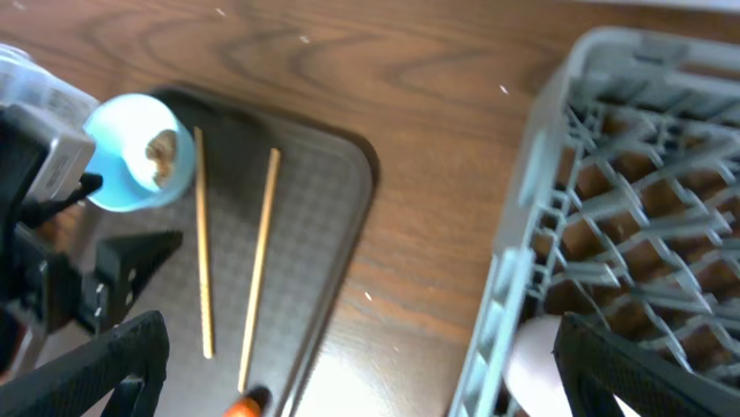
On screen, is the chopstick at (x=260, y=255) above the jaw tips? yes
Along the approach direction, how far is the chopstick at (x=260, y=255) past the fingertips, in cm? about 25.4 centimetres
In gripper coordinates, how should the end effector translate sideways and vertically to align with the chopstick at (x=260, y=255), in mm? left: 109 millimetres / down: 133 millimetres
